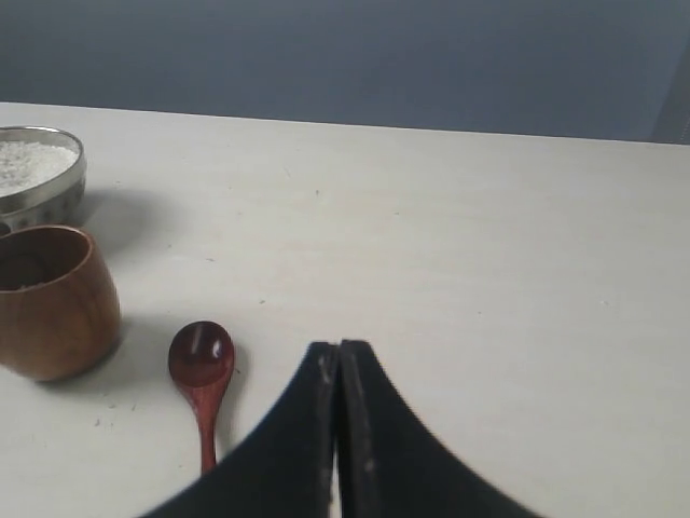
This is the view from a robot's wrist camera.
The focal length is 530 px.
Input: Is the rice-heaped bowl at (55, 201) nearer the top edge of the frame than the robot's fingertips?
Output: Yes.
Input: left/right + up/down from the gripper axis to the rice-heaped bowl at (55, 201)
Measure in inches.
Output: It's 8.8 in to the left and 2.0 in down in the gripper's frame.
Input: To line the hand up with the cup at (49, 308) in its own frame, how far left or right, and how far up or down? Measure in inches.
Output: Aligning the claw with the cup at (49, 308) in gripper coordinates takes 6.3 in to the left and 2.7 in down.
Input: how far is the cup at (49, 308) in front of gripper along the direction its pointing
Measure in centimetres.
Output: About 16.5 cm.
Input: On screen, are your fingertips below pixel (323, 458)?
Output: No.
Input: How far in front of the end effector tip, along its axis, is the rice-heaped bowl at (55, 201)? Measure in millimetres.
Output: I'd say 309 mm.
